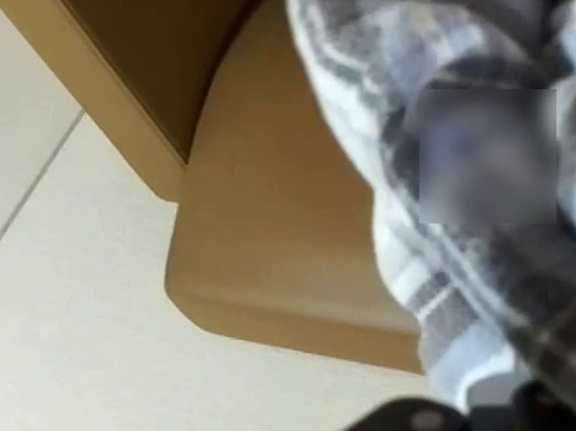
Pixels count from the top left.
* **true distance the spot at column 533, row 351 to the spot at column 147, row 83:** 848 millimetres.
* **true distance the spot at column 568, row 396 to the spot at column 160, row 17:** 901 millimetres.
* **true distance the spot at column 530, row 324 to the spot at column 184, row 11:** 921 millimetres.
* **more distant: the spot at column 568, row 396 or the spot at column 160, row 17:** The spot at column 160, row 17.
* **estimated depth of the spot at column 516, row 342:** 129 millimetres.
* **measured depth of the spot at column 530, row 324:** 127 millimetres.
